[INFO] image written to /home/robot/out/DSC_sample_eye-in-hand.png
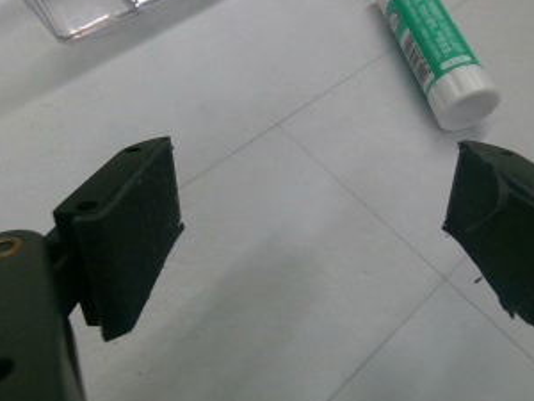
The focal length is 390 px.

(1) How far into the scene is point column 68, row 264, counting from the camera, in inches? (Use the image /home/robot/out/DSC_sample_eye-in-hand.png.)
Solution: Approximately 3.0 in.
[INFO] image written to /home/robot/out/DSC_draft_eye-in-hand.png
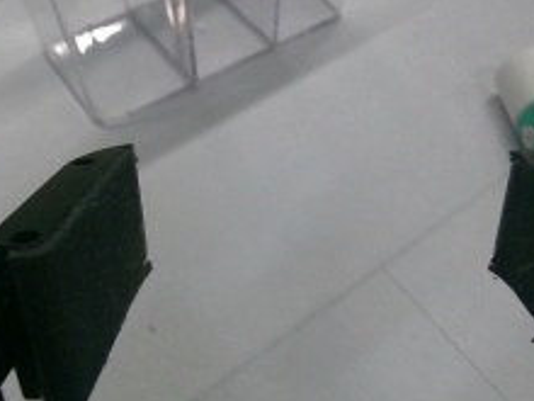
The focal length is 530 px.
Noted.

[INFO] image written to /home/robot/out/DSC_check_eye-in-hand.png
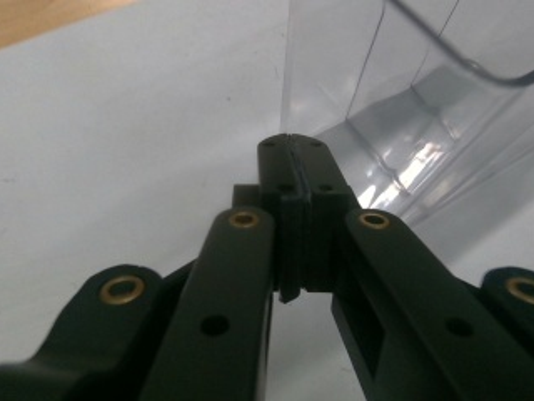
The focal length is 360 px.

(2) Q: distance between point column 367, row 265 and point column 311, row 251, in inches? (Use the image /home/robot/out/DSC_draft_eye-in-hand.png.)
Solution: Approximately 0.8 in.
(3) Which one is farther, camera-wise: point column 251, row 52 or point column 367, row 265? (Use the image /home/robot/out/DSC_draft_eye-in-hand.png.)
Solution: Point column 251, row 52.
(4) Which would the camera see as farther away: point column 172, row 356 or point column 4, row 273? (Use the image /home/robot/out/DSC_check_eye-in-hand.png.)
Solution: Point column 4, row 273.
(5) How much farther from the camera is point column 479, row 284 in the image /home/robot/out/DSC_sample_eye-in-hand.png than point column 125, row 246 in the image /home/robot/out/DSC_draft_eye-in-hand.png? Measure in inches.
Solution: 1.1 in.
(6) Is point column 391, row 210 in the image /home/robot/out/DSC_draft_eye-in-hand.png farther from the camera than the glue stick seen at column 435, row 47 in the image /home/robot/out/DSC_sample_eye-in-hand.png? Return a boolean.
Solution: True
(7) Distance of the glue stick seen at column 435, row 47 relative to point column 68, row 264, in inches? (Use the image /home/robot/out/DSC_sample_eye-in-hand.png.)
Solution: Approximately 6.3 in.
